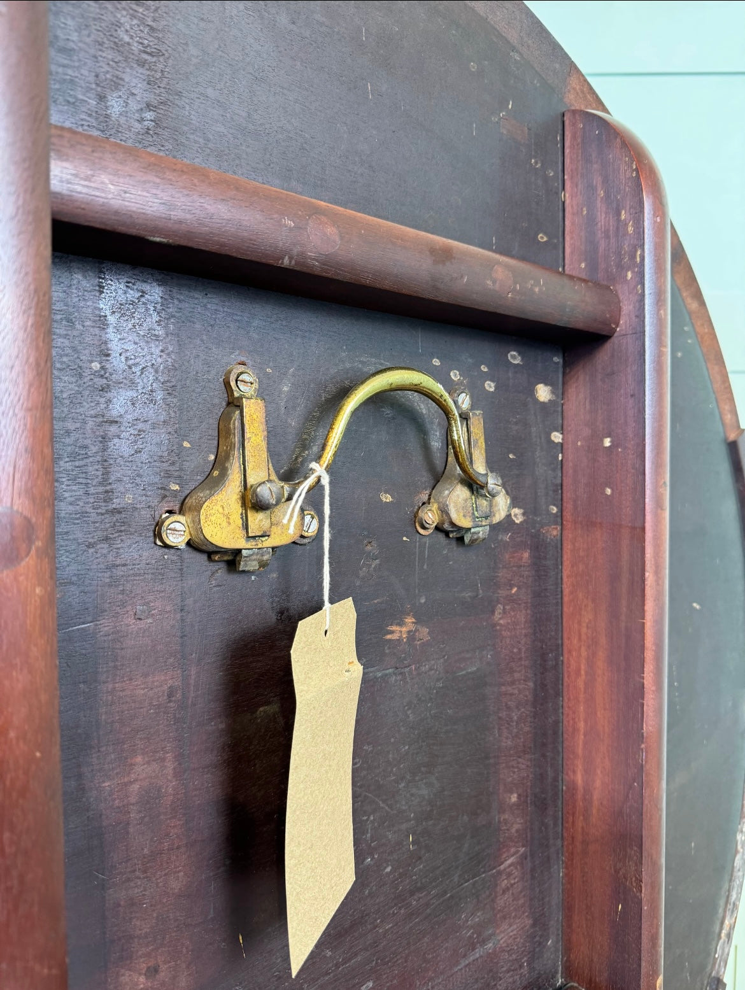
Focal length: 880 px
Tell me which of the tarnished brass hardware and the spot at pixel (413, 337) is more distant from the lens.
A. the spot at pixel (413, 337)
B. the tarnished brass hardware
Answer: A
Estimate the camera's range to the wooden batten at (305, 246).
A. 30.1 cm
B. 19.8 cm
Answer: A
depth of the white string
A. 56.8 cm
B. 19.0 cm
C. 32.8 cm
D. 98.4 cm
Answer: C
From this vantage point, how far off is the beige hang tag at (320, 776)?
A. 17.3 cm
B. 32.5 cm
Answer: B
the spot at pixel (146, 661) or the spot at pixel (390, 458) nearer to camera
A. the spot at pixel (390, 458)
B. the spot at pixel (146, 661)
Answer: B
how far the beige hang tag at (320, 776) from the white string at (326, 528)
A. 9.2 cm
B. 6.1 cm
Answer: A
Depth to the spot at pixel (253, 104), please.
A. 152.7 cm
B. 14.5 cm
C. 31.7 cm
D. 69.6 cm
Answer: C
